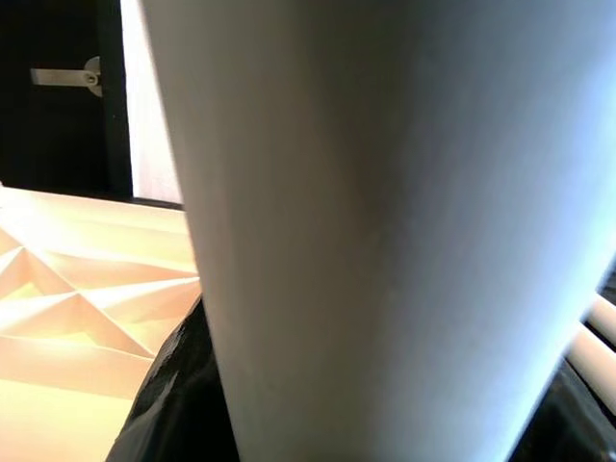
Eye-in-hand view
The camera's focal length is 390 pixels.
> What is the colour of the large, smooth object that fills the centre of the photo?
Grey
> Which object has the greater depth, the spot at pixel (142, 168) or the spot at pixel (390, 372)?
The spot at pixel (142, 168)
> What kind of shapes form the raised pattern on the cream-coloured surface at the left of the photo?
Faceted triangles
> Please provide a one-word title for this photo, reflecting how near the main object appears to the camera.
Close-up
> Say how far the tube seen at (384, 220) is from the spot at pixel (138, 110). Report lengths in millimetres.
Approximately 585 mm
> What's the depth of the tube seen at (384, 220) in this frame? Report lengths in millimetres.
Approximately 45 mm
